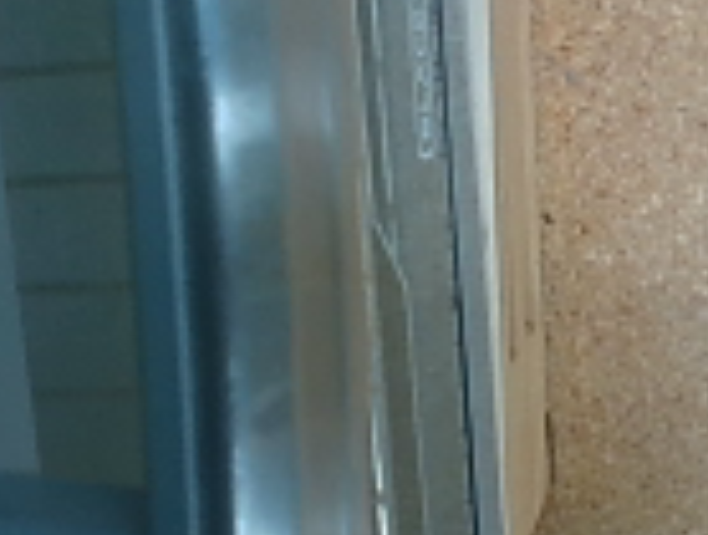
| point <695, 522> depth (from camera) | 374 millimetres |
| point <354, 150> depth (from camera) | 129 millimetres |
| point <165, 109> depth (from camera) | 117 millimetres |
| point <562, 114> depth (from camera) | 366 millimetres |
| point <440, 303> depth (from camera) | 296 millimetres |
| point <216, 196> depth (from camera) | 117 millimetres |
| viewer distance to point <415, 369> | 290 millimetres |
